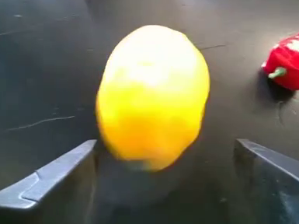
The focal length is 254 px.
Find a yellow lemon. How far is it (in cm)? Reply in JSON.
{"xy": [153, 90], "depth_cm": 9.1}
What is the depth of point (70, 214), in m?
0.075
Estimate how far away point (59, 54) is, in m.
0.169
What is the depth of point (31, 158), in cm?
12.8
